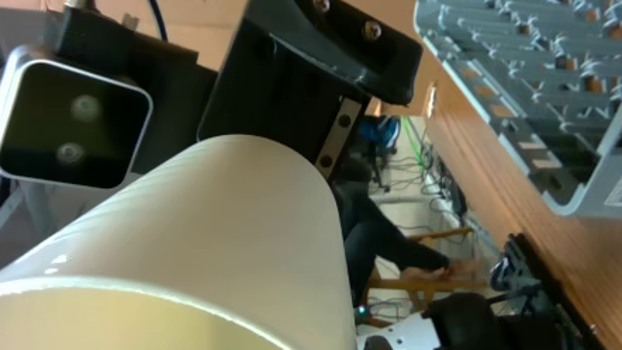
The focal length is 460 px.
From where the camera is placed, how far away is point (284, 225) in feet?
0.293

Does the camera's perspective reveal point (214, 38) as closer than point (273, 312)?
No

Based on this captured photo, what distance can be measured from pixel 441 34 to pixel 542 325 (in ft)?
1.475

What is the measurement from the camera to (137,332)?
0.115 m

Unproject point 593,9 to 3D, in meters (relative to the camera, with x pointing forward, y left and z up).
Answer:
(0.434, -0.281, 0.166)

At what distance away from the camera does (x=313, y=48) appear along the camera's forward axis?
0.143 metres

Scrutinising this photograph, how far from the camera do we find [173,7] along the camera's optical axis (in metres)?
0.838

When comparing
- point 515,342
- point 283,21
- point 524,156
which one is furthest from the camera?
point 515,342

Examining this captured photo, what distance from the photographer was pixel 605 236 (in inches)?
16.95

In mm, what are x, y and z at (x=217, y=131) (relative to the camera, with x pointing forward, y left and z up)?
(172, 34, 16)

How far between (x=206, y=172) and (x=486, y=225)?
2.116ft

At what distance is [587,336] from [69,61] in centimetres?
50.7

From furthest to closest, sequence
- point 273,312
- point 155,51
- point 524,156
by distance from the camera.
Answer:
point 524,156
point 155,51
point 273,312

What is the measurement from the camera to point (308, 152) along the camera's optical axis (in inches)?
7.52

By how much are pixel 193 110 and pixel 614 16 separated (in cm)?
41.0

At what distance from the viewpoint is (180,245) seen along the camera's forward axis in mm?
72

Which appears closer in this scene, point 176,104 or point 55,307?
point 55,307

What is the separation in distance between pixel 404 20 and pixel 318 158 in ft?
2.508

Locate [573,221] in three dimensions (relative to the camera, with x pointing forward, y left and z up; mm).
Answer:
(478, -291, -51)

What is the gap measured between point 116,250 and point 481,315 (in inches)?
17.06

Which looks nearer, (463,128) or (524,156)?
(524,156)

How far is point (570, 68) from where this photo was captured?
0.466 metres

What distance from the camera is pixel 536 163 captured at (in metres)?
0.414
